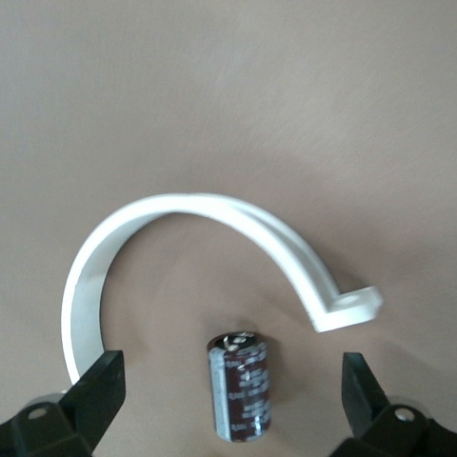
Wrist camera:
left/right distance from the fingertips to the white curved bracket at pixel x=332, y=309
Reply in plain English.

The sideways correction needed to align the end effector with the white curved bracket at pixel x=332, y=309 is 1.7 in to the right.

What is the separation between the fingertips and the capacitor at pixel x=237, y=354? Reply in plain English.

From the fingertips, the distance to the capacitor at pixel x=237, y=354 comes to 0.7 in.

